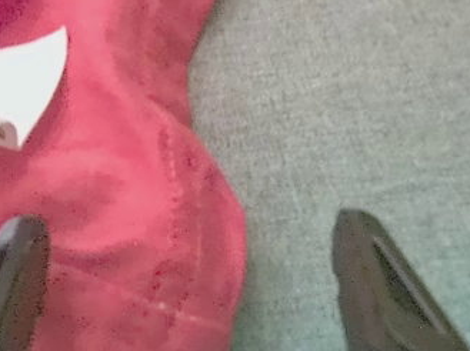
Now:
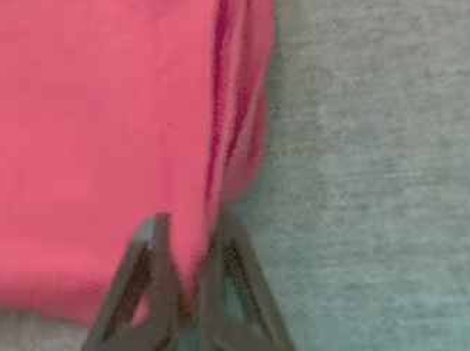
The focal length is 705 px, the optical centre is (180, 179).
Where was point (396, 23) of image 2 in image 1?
out of view
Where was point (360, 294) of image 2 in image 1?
out of view
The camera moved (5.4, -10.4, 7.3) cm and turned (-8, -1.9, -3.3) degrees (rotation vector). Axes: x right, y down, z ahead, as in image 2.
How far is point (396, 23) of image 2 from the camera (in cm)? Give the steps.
Same point in image 1: out of view, so can't triangulate
Depth by eye ≈ 12.5 cm
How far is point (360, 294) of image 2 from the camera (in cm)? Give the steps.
Same point in image 1: out of view, so can't triangulate
Depth by eye ≈ 9.7 cm
